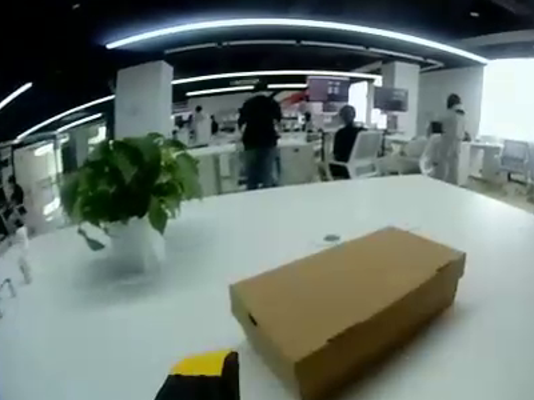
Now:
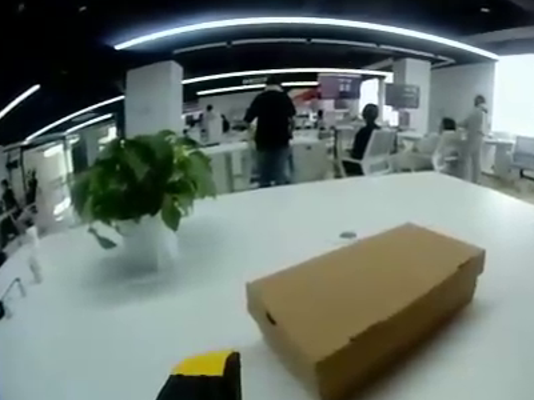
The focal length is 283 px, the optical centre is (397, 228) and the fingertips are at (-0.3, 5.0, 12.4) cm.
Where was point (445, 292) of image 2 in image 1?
[424, 295]
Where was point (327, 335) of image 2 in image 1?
[306, 336]
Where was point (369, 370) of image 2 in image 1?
[349, 370]
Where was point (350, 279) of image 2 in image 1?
[330, 281]
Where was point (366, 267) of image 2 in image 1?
[347, 270]
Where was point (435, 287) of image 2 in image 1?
[413, 290]
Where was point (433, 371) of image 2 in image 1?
[414, 372]
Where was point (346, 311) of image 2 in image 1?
[326, 312]
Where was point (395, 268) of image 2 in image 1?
[375, 271]
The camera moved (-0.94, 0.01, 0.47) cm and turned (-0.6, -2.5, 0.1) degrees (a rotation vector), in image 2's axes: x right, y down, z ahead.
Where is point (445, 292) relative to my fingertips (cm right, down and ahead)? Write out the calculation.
Same point in image 1: (424, 295)
Lens distortion: small
Without the rotation = (424, 295) rotated by (0.6, 2.5, -0.1) degrees = (437, 292)
Shift in x = 437 - 445 = -8 px, too small to triangulate
Estimated depth ≈ 34.6 cm
Right of the camera ≈ 6.0 cm
Down from the camera ≈ 8.1 cm
Offset = (right, down, depth) - fingertips = (6.0, 8.1, 34.6) - (-0.3, 5.0, 12.4) = (6.3, 3.1, 22.2) cm
Between the fingers? no
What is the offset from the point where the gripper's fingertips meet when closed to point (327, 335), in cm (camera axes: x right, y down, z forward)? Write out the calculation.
Same point in image 1: (306, 336)
Lens distortion: too large to triangulate
Estimated depth ≈ 23.6 cm
Right of the camera ≈ -6.3 cm
Down from the camera ≈ 9.7 cm
Offset = (right, down, depth) - fingertips = (-6.3, 9.7, 23.6) - (-0.3, 5.0, 12.4) = (-6.0, 4.7, 11.2) cm
Between the fingers? no
